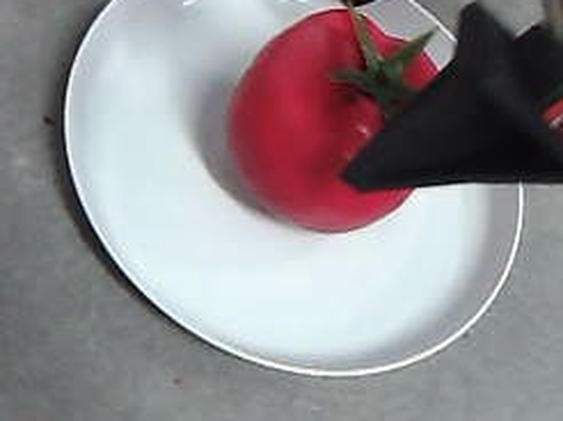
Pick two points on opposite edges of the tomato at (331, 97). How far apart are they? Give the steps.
Actual size ≈ 7.9 cm
Edge pixels: (304, 224), (350, 12)
Size in the image = √((350 − 304)² + (224 − 12)²) = 217 px
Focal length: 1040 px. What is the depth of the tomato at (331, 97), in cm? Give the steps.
Depth = focal length × actual size / size in the image = 1040 × 7.9 / 217 = 37.9 cm
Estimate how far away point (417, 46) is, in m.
0.369
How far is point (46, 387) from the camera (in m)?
0.360
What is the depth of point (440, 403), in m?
0.414
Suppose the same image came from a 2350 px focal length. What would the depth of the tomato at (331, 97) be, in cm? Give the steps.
Depth = focal length × actual size / size in the image = 2350 × 7.9 / 217 = 85.6 cm
